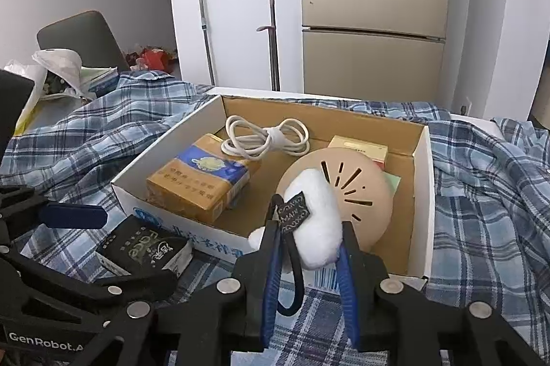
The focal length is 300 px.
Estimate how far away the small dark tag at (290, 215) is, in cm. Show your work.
Real size ≈ 1.3 cm
Opposite edges: (280, 223), (306, 204)
Size in the image = sqrt((306 - 280)^2 + (223 - 204)^2) = 32 px
Distance from the camera = focal length * real size / size in the image = 300 * 1.3 / 32 = 12.2 cm
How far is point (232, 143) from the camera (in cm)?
24.2
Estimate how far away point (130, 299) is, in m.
0.113
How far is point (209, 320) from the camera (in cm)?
6.4
